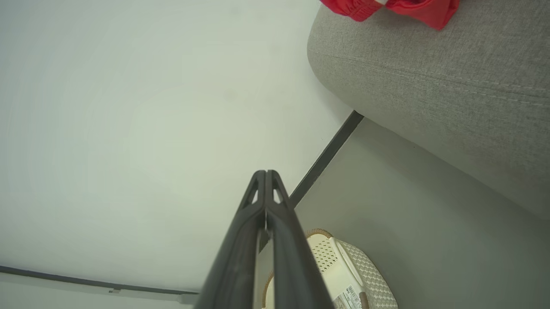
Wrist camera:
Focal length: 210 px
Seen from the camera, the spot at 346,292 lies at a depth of 0.53 meters.
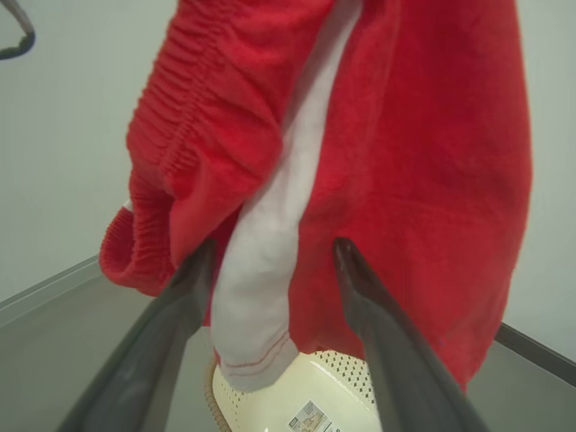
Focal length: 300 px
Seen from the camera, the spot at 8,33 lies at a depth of 0.47 meters.
